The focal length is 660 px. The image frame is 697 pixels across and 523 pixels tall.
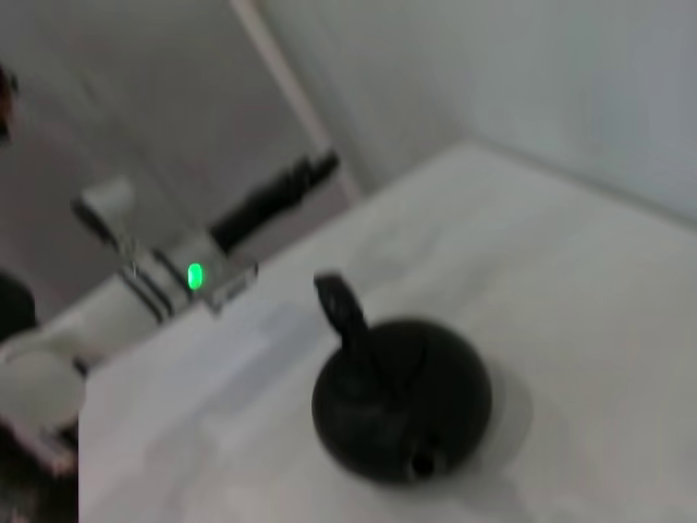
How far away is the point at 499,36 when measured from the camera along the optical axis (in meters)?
0.607

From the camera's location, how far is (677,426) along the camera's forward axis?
0.401m

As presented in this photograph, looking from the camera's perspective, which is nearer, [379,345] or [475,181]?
[379,345]

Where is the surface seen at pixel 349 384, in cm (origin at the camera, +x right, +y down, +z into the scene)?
(-0.5, 8.3, 45.0)

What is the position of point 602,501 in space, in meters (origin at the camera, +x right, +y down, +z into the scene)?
(0.143, 0.139, 0.386)

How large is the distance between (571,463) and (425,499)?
0.098 m

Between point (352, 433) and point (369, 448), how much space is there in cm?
1.6

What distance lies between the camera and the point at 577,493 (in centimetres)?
39.8

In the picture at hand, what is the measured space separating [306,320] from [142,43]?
0.678 metres

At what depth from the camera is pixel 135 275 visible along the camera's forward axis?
0.483 m

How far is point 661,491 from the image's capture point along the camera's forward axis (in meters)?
0.375

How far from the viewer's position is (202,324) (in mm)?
783

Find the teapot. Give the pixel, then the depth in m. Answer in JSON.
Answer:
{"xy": [402, 398], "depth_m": 0.431}

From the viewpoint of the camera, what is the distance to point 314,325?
0.667 metres

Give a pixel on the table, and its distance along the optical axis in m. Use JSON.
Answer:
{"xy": [588, 283], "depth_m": 0.528}

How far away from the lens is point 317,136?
1283mm

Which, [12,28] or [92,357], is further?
[12,28]

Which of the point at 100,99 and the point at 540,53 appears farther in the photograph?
the point at 100,99

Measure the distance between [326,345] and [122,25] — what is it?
0.743 m
